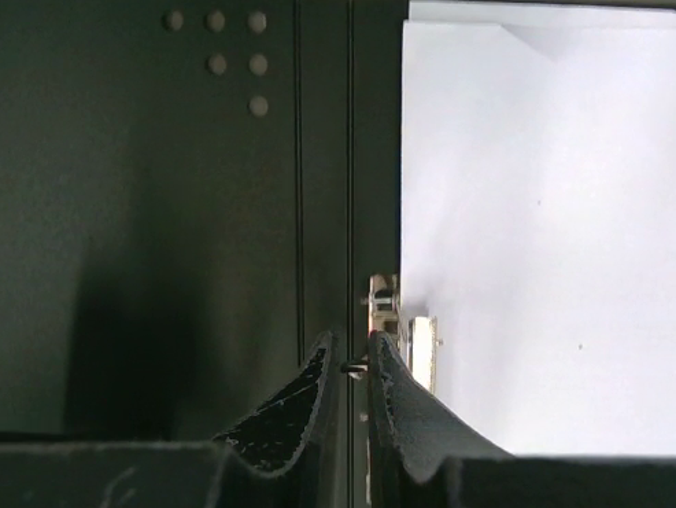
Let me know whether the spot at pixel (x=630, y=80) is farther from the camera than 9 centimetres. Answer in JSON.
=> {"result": true}
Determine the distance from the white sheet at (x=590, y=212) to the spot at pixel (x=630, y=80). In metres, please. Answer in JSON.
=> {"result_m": 0.052}
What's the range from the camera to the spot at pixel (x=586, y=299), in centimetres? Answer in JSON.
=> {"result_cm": 21.1}
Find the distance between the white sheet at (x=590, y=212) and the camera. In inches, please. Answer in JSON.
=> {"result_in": 8.1}
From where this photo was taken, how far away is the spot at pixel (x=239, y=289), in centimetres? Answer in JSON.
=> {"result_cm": 21.3}
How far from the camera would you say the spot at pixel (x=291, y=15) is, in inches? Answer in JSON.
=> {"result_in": 7.9}
